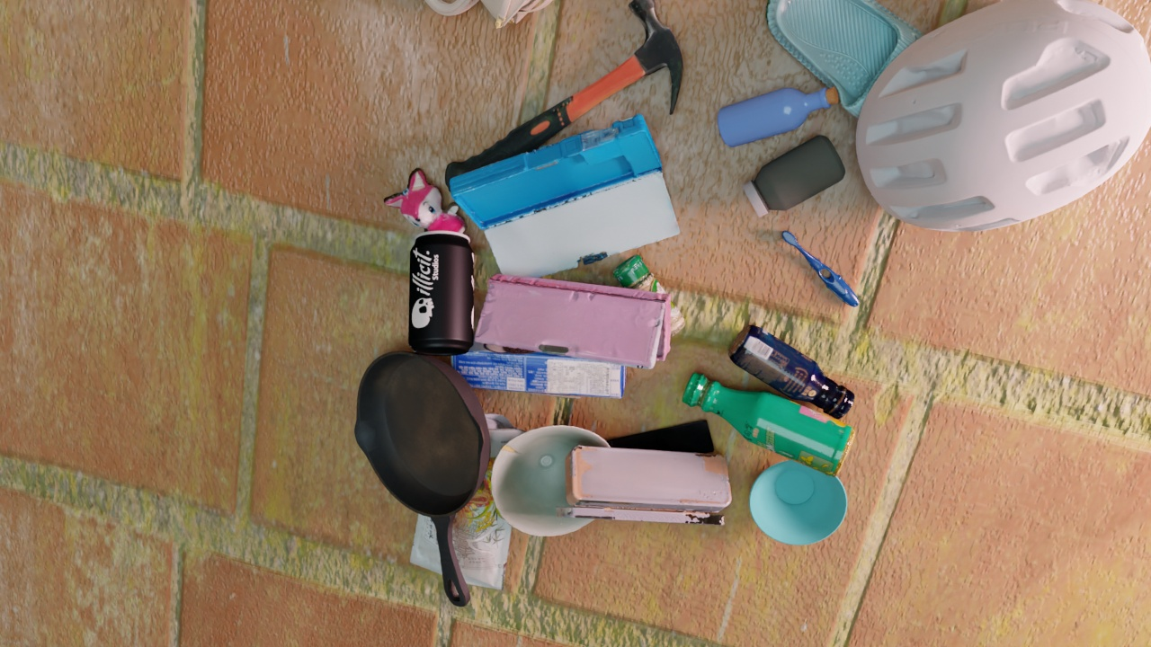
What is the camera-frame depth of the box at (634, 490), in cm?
106.8
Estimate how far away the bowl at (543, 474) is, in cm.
110.5
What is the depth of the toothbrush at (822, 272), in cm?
100.6
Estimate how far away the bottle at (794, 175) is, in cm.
95.9
